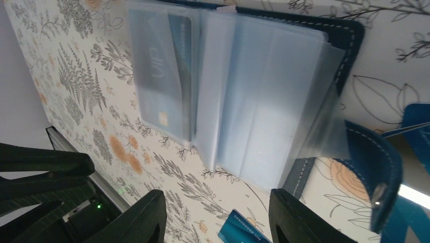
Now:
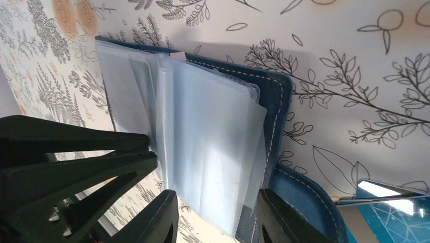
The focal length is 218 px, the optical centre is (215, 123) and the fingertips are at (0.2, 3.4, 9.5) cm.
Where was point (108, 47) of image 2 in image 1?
[142, 3]
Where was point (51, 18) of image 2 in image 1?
out of view
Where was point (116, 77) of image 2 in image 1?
[146, 38]
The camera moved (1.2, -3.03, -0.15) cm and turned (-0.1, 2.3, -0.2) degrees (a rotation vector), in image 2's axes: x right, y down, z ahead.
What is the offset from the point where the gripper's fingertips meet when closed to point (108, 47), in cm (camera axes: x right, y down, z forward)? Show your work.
Same point in image 1: (142, 3)
Lens distortion: small
Without the rotation = (142, 3) rotated by (0.1, -2.3, 0.2) degrees = (132, 0)
Parallax in y = 0 - 47 = -47 px
Pixels from centre = 0 - 123 = -123 px
Depth = (focal length * move down - pixels from centre * move ahead) / parallax = (218 * (-3.03) - (-123) * (-0.15)) / (-47) = (-660.54 - 18.45) / (-47) = -678.99 / (-47) = 14.4 cm
Right of the camera = (x - centre x) * depth / focal length = (108 - 215) * 14.4 / 218 = -7.1 cm
Down from the camera = (y - centre y) * depth / focal length = (47 - 123) * 14.4 / 218 = -5.0 cm
From the fingertips = (right, down, depth) - fingertips = (-7.1, -5.0, 14.4) - (0.2, 3.4, 9.5) = (-7.3, -8.4, 4.9) cm
Between the fingers? no
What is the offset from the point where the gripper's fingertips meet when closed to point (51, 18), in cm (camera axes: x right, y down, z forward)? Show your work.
Same point in image 1: out of view, so can't triangulate
Estimated depth: about 21.1 cm
Right of the camera: about -16.1 cm
Down from the camera: about -10.2 cm
From the fingertips = (right, down, depth) - fingertips = (-16.1, -10.2, 21.1) - (0.2, 3.4, 9.5) = (-16.3, -13.6, 11.6) cm
Between the fingers? no
